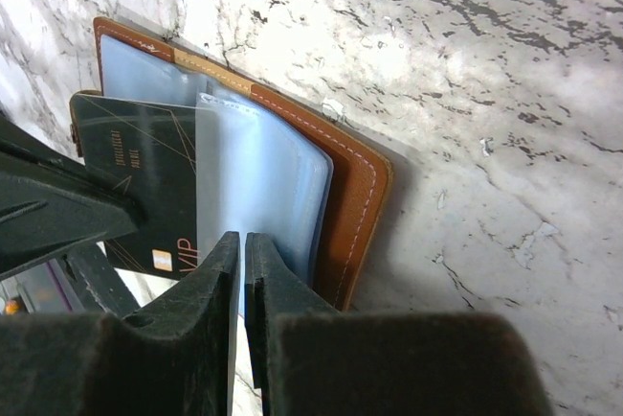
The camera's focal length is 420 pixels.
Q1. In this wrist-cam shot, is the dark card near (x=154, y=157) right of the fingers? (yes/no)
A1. No

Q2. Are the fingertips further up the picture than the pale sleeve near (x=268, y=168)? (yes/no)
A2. No

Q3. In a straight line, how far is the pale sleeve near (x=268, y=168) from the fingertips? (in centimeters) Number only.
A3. 3.2

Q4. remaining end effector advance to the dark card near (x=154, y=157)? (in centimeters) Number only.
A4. 2.7

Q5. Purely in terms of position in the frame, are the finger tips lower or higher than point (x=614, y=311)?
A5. Higher

